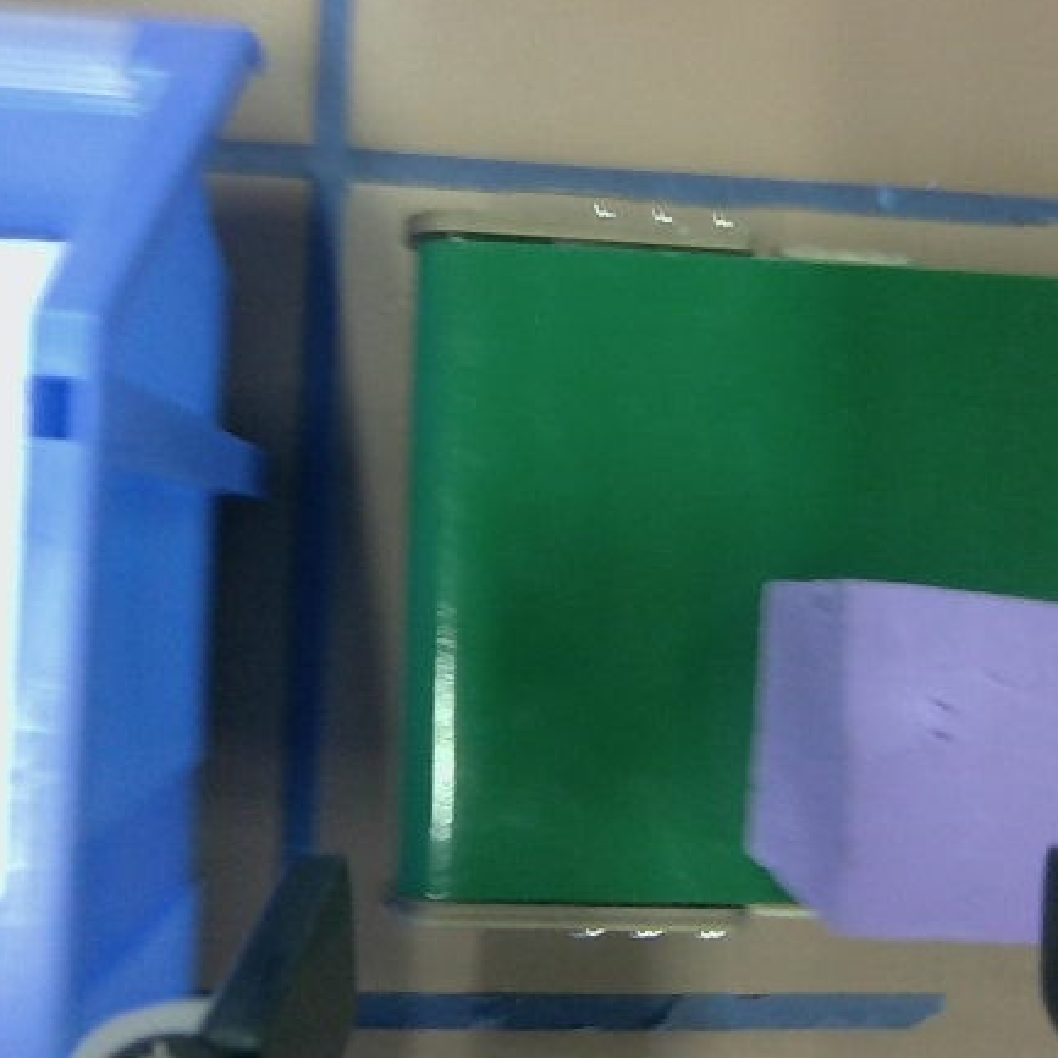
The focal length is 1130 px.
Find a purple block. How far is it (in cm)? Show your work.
Position in the image: (883, 778)
Edge pixels: (938, 939), (962, 593)
Size in pixels = √((962 - 938)² + (939 - 593)²) = 347 px
True size ≈ 7.5 cm
Depth = focal length · true size / size in pixels = 1130 · 7.5 / 347 = 24.4 cm
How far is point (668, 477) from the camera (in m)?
0.278
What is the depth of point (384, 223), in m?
0.344
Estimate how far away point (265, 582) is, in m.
0.335
